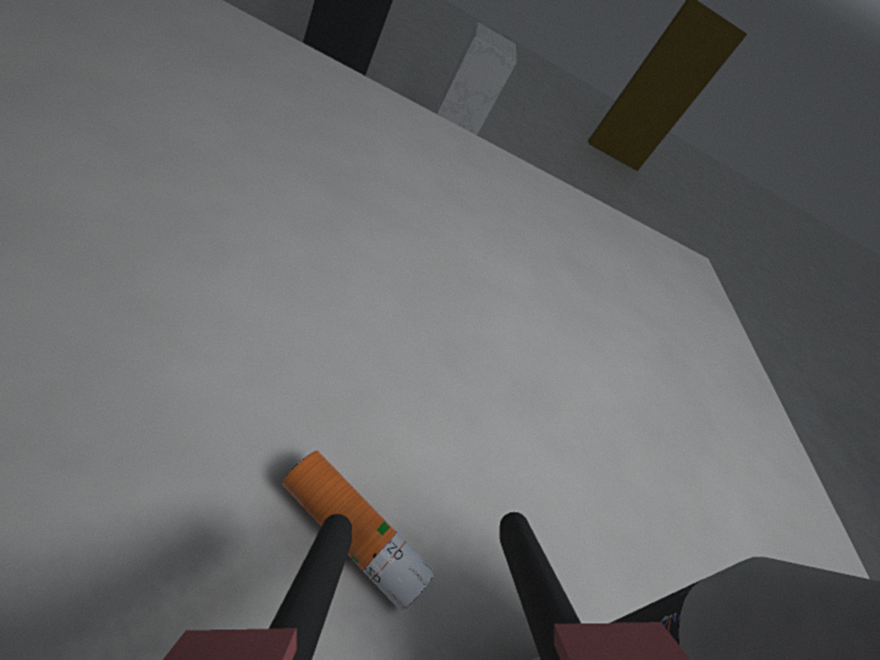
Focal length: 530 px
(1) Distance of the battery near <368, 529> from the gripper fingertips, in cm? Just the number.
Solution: 5.0
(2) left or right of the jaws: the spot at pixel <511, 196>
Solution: right
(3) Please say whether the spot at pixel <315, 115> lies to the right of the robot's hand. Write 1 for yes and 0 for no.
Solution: 0
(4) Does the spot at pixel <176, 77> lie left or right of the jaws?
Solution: left
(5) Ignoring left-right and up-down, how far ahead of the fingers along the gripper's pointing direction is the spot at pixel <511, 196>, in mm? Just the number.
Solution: 338
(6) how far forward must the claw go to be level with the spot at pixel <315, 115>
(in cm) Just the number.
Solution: 27.7
